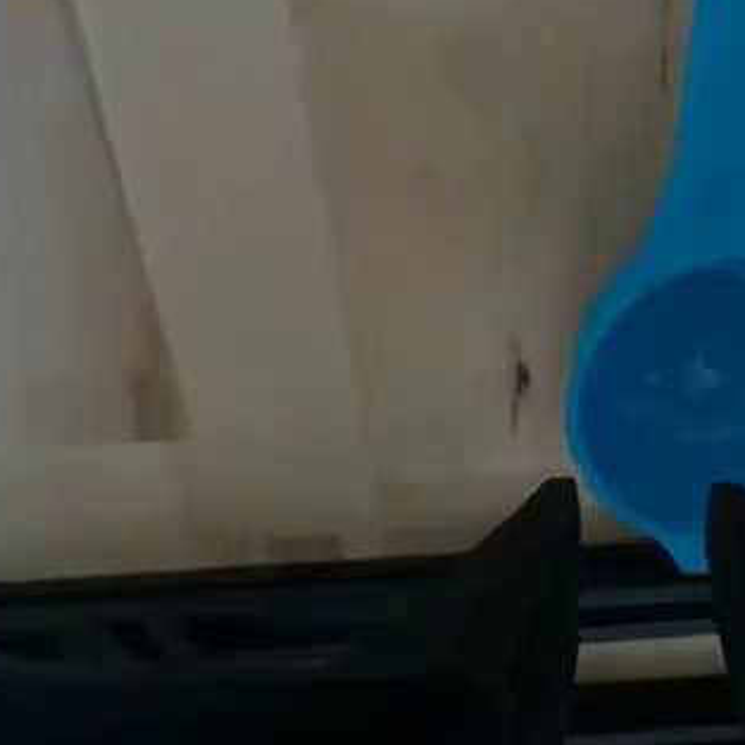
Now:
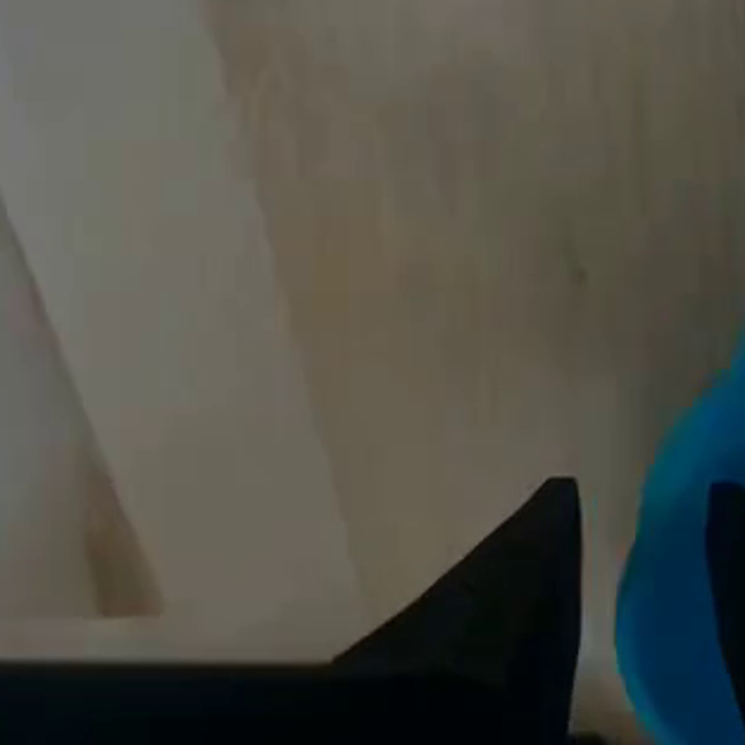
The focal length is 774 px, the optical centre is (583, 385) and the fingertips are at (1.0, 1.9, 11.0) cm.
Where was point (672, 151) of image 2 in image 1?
[608, 94]
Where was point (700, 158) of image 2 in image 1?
[627, 100]
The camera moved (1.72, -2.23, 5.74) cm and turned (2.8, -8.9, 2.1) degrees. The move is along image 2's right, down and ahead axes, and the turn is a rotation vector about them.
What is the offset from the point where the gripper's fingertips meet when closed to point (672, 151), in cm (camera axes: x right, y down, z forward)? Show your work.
Match in image 1: (608, 94)
Lens distortion: small
Corrected for the turn = (608, 94) rotated by (-2.8, 8.9, -2.1) degrees = (718, 129)
Parallax in x = 718 - 672 = 46 px
Pixels from centre = 718 - 583 = 135 px
Depth = (focal length * move right - pixels from centre * move ahead) / parallax = (774 * 1.72 - 135 * 5.74) / 46 = (1331.28 - 774.9) / 46 = 556.38 / 46 = 12.1 cm
Right of the camera = (x - centre x) * depth / focal length = (672 - 583) * 12.1 / 774 = 1.4 cm
Down from the camera = (y - centre y) * depth / focal length = (151 - 385) * 12.1 / 774 = -3.7 cm
Offset = (right, down, depth) - fingertips = (1.4, -3.7, 12.1) - (1.0, 1.9, 11.0) = (0.4, -5.6, 1.1) cm
Is that point where the fingertips would close? no
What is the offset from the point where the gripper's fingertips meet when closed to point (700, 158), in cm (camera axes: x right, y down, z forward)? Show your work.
Match in image 1: (627, 100)
Lens distortion: small
Corrected for the turn = (627, 100) rotated by (-2.8, 8.9, -2.1) degrees = (738, 133)
Parallax in x = 738 - 700 = 38 px
Pixels from centre = 738 - 583 = 155 px
Depth = (focal length * move right - pixels from centre * move ahead) / parallax = (774 * 1.72 - 155 * 5.74) / 38 = (1331.28 - 889.7) / 38 = 441.58 / 38 = 11.6 cm
Right of the camera = (x - centre x) * depth / focal length = (700 - 583) * 11.6 / 774 = 1.8 cm
Down from the camera = (y - centre y) * depth / focal length = (158 - 385) * 11.6 / 774 = -3.4 cm
Offset = (right, down, depth) - fingertips = (1.8, -3.4, 11.6) - (1.0, 1.9, 11.0) = (0.8, -5.3, 0.6) cm
Is that point where the fingertips would close? no
